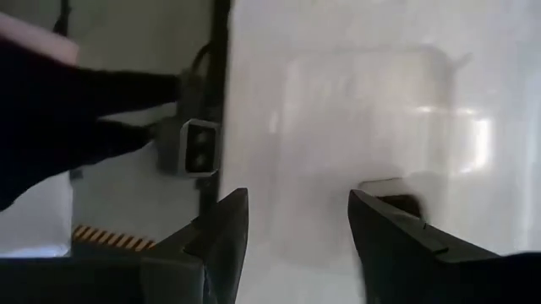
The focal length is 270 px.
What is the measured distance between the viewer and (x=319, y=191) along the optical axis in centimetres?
21.7

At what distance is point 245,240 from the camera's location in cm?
9.6

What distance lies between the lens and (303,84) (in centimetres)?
22.4

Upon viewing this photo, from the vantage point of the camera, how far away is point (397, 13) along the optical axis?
20.1 cm

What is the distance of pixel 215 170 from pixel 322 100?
0.107m

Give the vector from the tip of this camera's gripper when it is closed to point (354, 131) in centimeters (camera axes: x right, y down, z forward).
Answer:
(5.0, -3.6, 10.0)

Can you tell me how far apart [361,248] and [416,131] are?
133mm

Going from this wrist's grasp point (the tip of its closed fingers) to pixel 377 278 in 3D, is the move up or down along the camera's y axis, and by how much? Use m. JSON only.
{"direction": "down", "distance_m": 0.019}

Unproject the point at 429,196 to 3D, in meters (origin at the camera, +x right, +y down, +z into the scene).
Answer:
(0.108, 0.030, 0.190)

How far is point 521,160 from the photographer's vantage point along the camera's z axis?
17.3 centimetres

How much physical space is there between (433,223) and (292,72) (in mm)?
155

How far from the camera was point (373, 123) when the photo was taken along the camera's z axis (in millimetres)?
204

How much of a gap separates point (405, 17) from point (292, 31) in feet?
0.283

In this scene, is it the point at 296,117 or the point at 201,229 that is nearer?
the point at 201,229

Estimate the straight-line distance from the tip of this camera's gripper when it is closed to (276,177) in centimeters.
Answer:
12.1

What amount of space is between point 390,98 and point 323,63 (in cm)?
5.9

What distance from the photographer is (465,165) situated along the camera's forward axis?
184 mm

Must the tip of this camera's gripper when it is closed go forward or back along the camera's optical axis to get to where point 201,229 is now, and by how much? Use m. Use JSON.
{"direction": "back", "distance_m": 0.038}

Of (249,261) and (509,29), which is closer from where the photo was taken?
(509,29)

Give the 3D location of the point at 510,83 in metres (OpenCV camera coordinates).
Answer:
(0.153, -0.046, 0.176)

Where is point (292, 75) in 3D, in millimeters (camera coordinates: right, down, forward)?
(14, -65, 227)

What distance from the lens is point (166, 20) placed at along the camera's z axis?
0.285 metres

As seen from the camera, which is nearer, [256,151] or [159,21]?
[256,151]

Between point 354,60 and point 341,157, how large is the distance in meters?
0.075

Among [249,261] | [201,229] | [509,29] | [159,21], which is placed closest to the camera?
[201,229]

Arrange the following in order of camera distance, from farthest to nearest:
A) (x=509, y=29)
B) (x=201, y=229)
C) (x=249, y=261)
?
(x=249, y=261), (x=509, y=29), (x=201, y=229)

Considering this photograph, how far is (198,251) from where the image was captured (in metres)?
0.060
